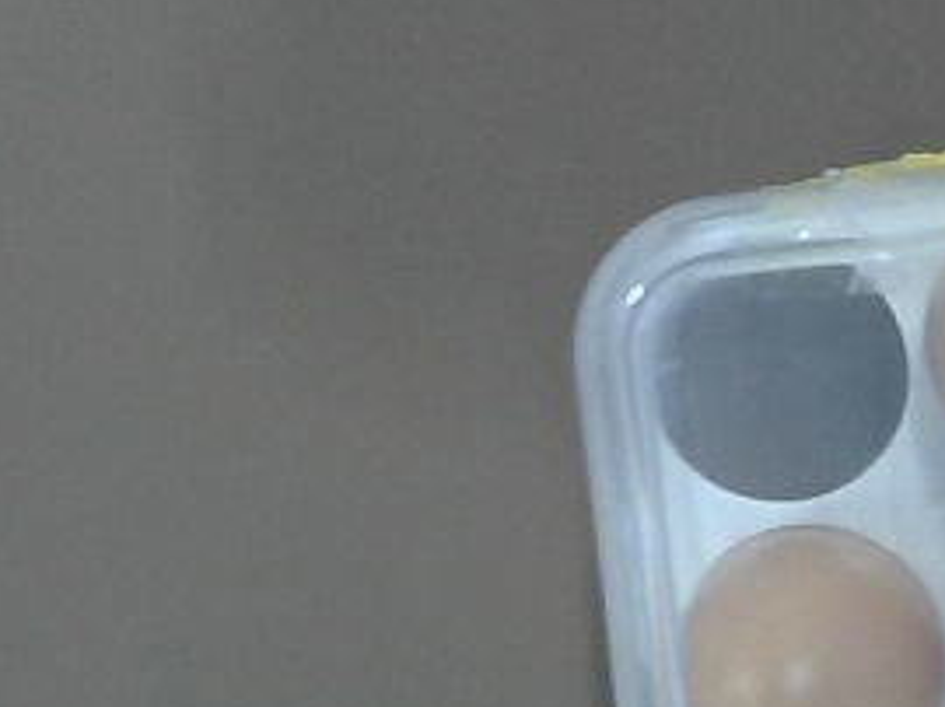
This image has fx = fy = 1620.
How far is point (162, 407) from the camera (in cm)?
32.8
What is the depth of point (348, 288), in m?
0.32
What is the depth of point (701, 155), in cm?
29.7
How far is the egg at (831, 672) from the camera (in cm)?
24.0
